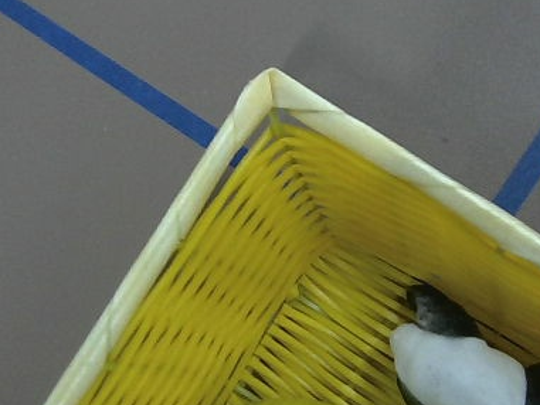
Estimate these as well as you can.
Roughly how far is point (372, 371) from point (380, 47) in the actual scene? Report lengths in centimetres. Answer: It's about 13 centimetres.
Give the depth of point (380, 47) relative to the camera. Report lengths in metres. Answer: 0.28 metres from the camera.
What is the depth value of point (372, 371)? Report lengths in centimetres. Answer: Point (372, 371) sits about 25 centimetres away.
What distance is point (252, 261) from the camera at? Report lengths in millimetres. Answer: The depth is 240 millimetres.
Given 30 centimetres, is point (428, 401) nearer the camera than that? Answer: yep
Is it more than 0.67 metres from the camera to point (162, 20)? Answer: nope
